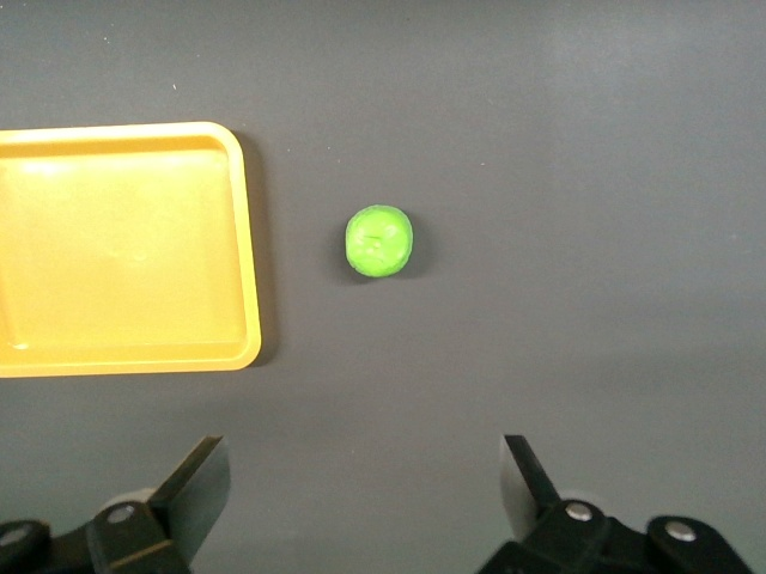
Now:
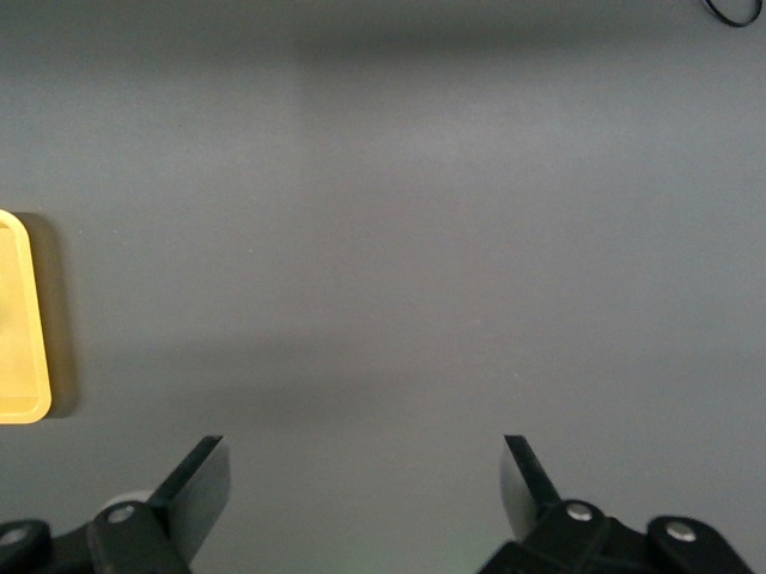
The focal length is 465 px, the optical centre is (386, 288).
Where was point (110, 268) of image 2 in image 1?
[323, 191]
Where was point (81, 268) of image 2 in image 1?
[290, 193]
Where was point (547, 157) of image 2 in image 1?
out of view
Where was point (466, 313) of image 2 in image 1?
[727, 226]
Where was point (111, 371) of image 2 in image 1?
[320, 311]
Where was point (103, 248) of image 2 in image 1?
[315, 168]
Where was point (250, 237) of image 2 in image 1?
[486, 147]
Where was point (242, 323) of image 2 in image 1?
[472, 248]
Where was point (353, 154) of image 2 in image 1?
[608, 44]
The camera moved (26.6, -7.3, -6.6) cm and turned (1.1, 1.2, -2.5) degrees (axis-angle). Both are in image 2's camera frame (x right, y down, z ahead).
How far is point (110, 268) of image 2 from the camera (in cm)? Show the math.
In image 1: (323, 191)
Lens distortion: small
Corrected for the turn = (323, 191) rotated by (-1.1, -1.2, 2.5) degrees = (317, 197)
Shift in x = 317 - 110 = 207 px
Pixels from centre = 317 - 386 = -69 px
Depth = (focal length × move right - pixels from centre × move ahead) / shift = (465 × 26.6 - (-69) × (-6.6)) / 207 = (12369 - 455.4) / 207 = 11913.6 / 207 = 57.6 cm
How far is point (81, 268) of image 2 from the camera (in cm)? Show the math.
In image 1: (290, 193)
Lens distortion: small
Corrected for the turn = (290, 193) rotated by (-1.1, -1.2, 2.5) degrees = (284, 198)
Shift in x = 284 - 81 = 203 px
Pixels from centre = 284 - 386 = -102 px
Depth = (focal length × move right - pixels from centre × move ahead) / shift = (465 × 26.6 - (-102) × (-6.6)) / 203 = (12369 - 673.2) / 203 = 11695.8 / 203 = 57.6 cm
